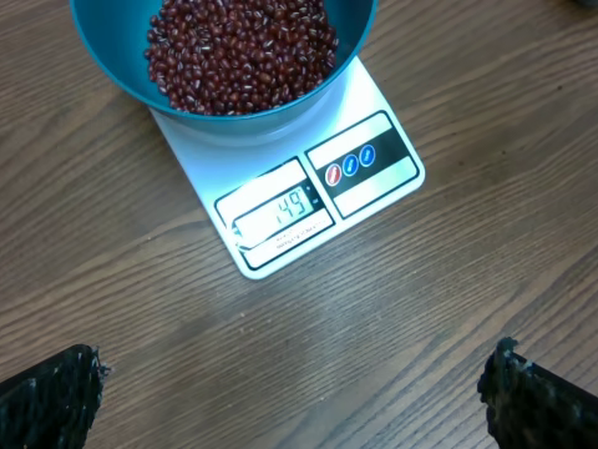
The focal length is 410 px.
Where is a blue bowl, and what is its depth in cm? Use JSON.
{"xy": [107, 53], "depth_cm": 22.6}
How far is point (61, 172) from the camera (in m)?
0.30
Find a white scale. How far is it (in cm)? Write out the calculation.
Location: (327, 187)
Endpoints: (201, 199), (384, 97)
Size in pixels = sqrt((384 - 201)**2 + (199 - 97)**2) = 210 px
Real size ~ 15.2 cm
Depth = focal length * real size / size in pixels = 410 * 15.2 / 210 = 29.7 cm
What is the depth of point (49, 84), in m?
0.32
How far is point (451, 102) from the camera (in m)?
0.32
